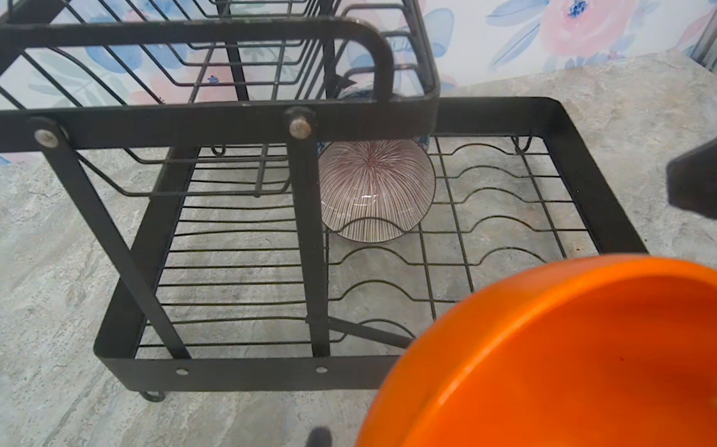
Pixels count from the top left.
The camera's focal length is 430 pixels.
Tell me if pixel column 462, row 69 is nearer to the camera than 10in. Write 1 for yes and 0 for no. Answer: 0
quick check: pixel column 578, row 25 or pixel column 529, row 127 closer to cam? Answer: Pixel column 529, row 127.
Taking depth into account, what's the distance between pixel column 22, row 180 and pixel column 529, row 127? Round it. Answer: 23in.
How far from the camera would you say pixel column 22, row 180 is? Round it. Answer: 19in.
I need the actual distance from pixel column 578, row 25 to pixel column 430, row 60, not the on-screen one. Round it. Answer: 21in.
